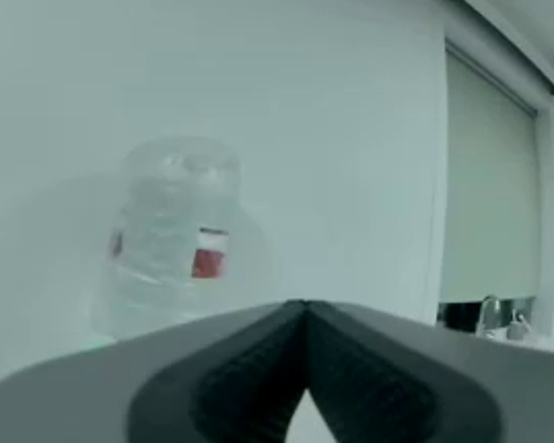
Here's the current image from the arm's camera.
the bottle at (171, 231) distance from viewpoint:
0.595 m
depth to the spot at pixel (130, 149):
0.811 m
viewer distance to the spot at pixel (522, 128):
2.059 m
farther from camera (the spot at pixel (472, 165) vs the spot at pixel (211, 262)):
the spot at pixel (472, 165)
